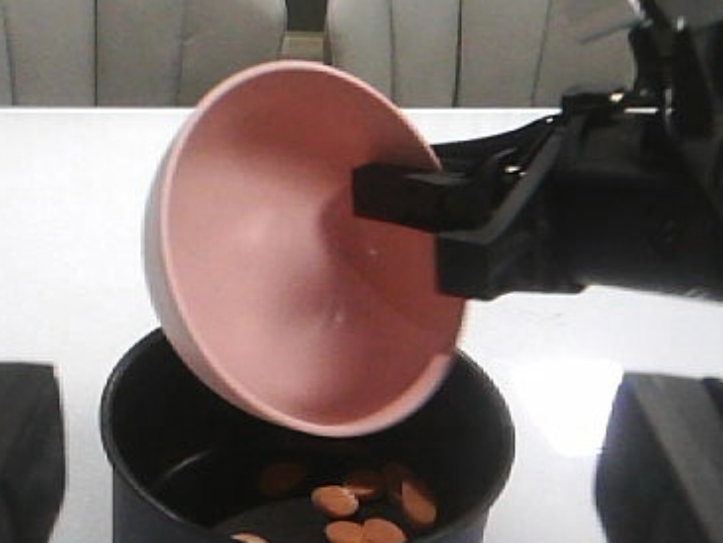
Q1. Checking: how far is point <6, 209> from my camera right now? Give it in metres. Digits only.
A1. 0.704

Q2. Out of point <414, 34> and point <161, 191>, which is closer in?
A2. point <161, 191>

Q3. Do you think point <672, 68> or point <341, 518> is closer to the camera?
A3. point <672, 68>

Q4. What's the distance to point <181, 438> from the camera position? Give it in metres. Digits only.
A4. 0.483

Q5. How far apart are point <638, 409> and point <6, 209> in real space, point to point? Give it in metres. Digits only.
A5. 0.674

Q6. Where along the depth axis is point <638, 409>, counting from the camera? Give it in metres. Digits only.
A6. 0.097

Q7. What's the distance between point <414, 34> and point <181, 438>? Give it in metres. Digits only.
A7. 1.007

